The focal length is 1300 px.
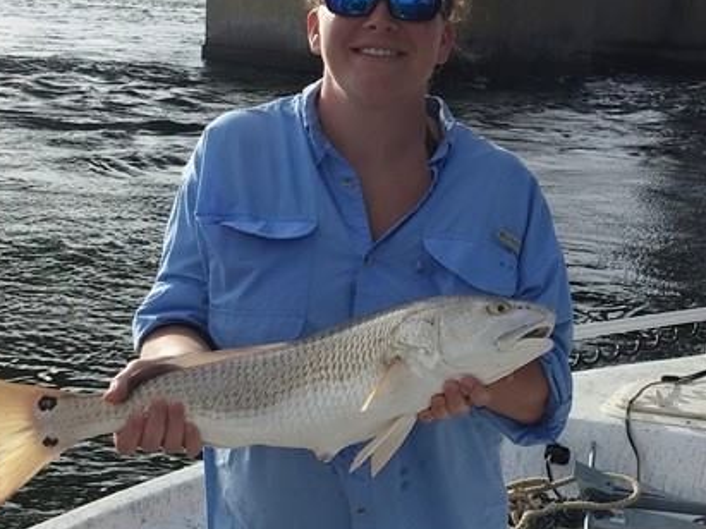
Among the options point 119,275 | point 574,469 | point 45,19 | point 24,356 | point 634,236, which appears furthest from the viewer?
point 45,19

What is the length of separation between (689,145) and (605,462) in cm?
2185

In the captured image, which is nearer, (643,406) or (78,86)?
(643,406)

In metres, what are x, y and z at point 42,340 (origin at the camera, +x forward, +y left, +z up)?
(10.27, 2.45, -0.60)

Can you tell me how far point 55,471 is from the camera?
7988 millimetres

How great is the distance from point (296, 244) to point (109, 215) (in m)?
13.1

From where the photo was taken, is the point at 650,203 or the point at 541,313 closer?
the point at 541,313

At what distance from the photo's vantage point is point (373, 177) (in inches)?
110

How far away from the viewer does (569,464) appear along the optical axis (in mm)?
5527

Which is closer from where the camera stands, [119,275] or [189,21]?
[119,275]

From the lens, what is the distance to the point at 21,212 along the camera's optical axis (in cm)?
1548

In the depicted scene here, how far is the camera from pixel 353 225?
9.05ft

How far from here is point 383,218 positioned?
2.80m

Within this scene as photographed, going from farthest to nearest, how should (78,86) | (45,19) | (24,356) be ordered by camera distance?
(45,19)
(78,86)
(24,356)

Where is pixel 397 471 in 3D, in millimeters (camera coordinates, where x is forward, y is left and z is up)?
(2747, -95, -438)

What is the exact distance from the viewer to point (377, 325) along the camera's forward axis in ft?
8.36

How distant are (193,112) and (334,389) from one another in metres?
24.5

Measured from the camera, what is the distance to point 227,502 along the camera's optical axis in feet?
9.44

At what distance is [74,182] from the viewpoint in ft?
58.5

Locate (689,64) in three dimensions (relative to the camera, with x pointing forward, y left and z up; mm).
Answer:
(45480, -11736, 6970)

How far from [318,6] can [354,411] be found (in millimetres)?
886

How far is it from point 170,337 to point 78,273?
996 centimetres

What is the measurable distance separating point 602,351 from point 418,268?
8.56 metres
